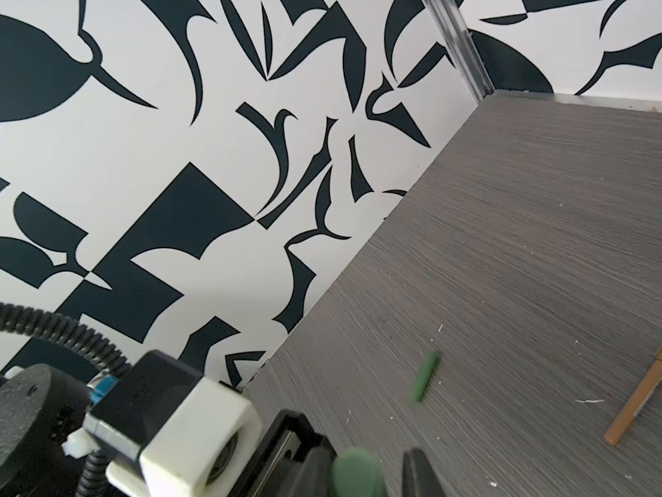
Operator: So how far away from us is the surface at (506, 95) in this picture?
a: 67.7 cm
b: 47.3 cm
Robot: a
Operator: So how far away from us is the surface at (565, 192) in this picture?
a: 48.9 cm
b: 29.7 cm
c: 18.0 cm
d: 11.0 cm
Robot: a
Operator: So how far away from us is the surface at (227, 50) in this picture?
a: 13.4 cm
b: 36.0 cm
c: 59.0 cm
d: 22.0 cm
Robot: c
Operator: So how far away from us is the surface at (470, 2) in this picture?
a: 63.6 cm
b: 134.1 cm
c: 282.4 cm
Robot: a
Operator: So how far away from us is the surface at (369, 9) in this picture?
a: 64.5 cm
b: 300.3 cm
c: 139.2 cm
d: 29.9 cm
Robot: a
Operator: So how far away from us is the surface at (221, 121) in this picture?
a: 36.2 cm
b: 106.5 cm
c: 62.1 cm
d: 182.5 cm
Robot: c
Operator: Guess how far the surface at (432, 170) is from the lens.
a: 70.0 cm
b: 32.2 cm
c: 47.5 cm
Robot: a
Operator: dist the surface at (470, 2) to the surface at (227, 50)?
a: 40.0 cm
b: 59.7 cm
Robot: a
